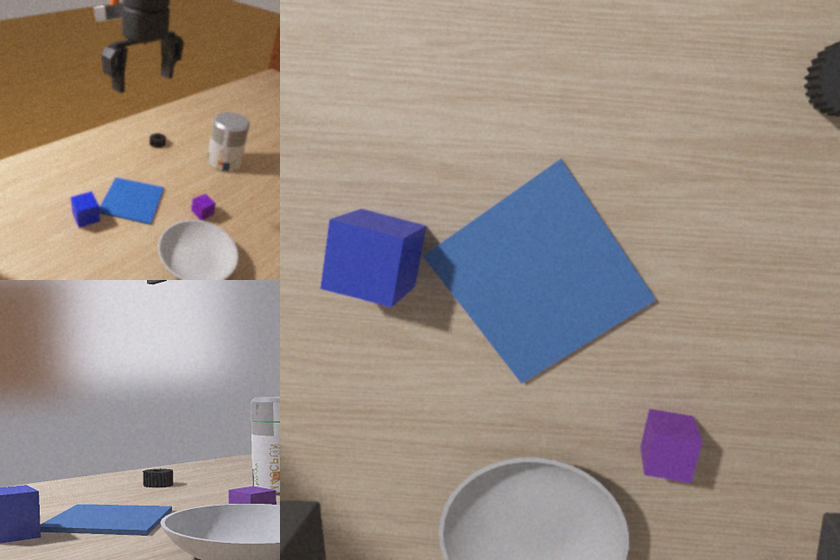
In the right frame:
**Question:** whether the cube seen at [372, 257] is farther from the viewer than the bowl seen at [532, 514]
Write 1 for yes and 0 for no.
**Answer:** 0

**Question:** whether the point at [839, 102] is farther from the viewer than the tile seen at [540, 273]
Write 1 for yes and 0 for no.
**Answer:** 0

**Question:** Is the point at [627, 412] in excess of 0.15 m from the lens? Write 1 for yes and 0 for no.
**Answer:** 1

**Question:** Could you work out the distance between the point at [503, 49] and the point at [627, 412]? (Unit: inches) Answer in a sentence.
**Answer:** The point at [503, 49] and the point at [627, 412] are 9 in apart.

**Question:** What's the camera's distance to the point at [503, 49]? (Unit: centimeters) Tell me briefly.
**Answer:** The point at [503, 49] is at a depth of 30 cm.

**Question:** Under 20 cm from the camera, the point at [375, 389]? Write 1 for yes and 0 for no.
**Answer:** 0

